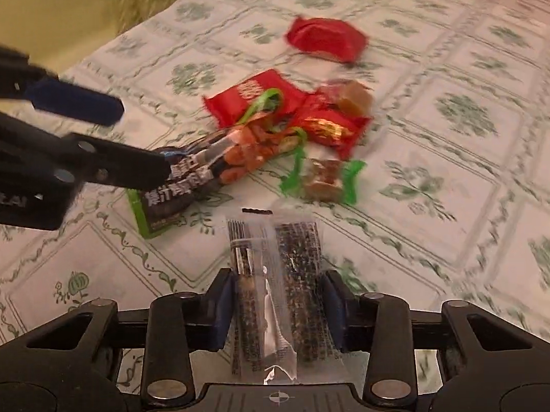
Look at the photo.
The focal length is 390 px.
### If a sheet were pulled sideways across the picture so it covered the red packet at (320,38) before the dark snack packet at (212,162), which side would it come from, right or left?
right

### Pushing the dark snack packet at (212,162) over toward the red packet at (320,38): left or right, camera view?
right

